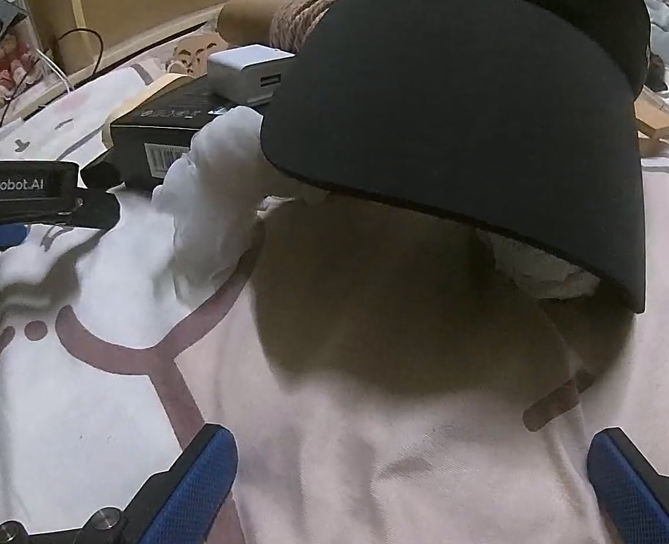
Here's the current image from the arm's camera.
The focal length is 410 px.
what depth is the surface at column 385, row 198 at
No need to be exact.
around 8 cm
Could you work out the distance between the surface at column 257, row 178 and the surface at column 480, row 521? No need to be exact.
around 12 cm
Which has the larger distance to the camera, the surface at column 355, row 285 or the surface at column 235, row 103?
the surface at column 235, row 103
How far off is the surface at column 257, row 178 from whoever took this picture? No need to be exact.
around 14 cm
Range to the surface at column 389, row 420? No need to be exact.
around 10 cm
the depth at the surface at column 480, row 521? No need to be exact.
around 8 cm
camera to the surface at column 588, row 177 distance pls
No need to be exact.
around 9 cm
